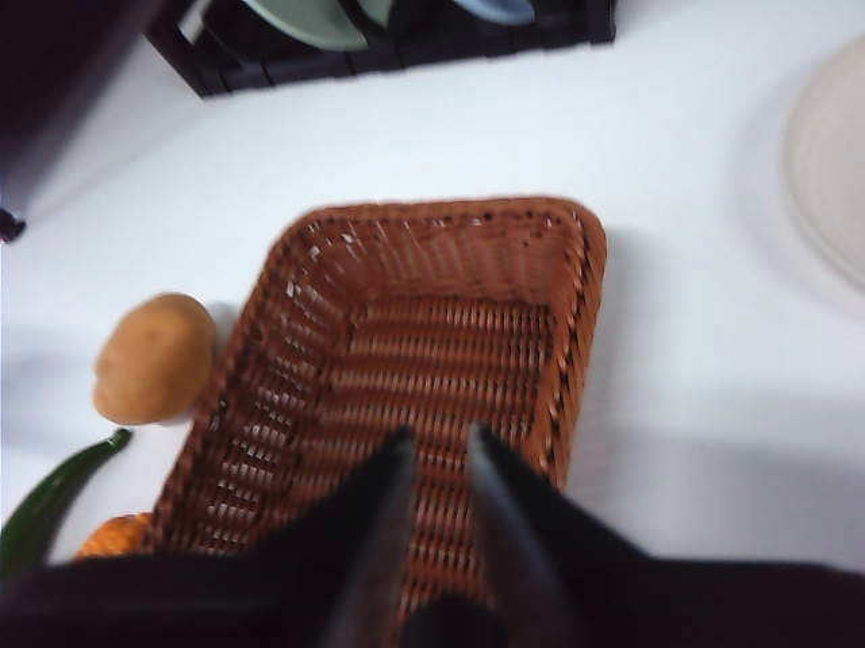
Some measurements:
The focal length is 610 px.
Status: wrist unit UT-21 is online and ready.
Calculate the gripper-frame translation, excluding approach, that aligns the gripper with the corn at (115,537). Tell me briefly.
6.9 in to the left and 6.0 in down, roughly.

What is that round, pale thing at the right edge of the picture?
A white plate

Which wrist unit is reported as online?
The wrist unit reported as online is UT-21.

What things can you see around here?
Basket, potato, long green vegetable, bumpy orange item, plates, black rack

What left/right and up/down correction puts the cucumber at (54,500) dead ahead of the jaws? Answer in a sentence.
Move 9.9 in to the left and 7.0 in down.

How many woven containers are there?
One

